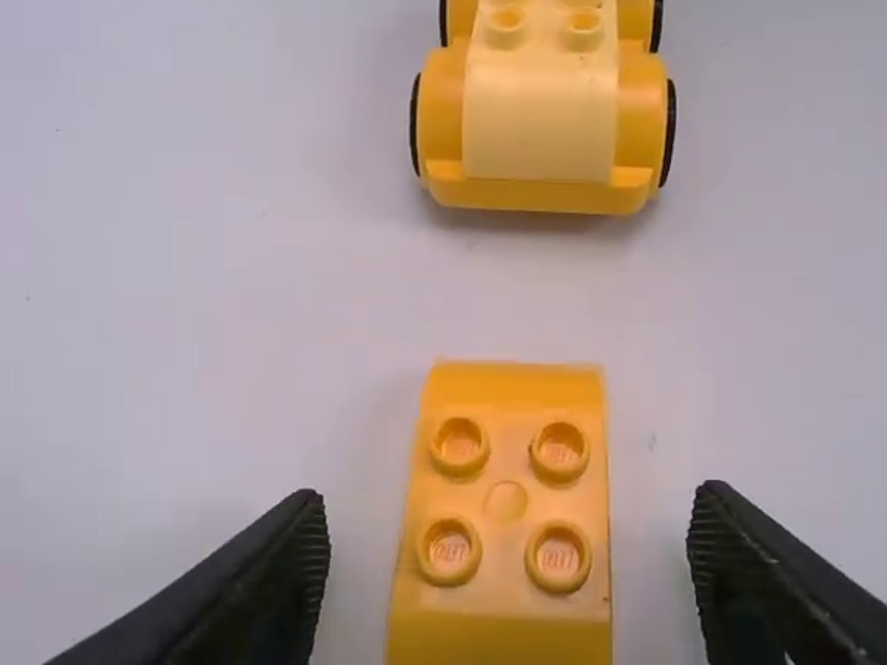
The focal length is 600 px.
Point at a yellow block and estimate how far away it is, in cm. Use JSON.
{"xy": [502, 576], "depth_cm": 8.3}
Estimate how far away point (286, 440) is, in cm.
12.2
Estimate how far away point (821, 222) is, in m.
0.150
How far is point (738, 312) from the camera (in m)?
0.136
